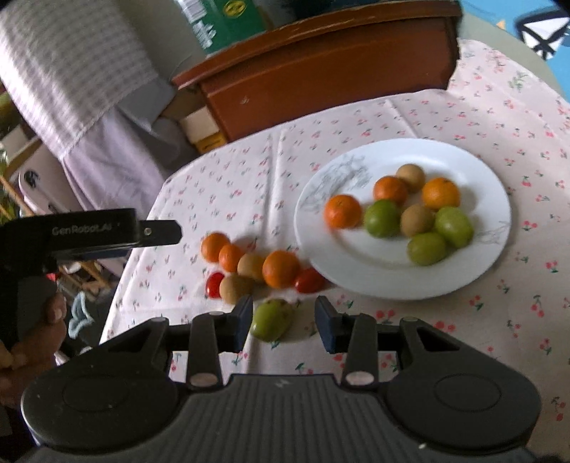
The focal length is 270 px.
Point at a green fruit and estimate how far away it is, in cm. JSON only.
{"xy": [454, 225], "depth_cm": 16.2}
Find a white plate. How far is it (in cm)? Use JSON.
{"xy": [365, 264], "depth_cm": 19.3}
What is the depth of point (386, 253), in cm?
19.7
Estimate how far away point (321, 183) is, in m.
0.272
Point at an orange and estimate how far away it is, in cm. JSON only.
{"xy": [343, 211], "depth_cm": 21.4}
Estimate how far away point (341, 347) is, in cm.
9.2
